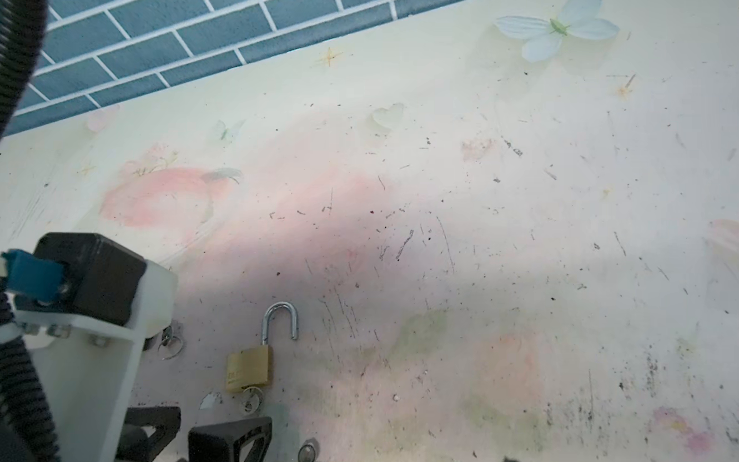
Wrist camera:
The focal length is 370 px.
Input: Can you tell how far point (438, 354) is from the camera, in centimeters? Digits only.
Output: 25.0
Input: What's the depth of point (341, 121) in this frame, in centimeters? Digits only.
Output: 40.7
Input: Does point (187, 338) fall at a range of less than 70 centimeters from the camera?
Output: Yes.
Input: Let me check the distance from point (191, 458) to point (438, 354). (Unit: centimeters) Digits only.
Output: 15.4
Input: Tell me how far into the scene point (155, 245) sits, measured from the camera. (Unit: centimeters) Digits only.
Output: 39.2
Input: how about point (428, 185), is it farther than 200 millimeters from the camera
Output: Yes.
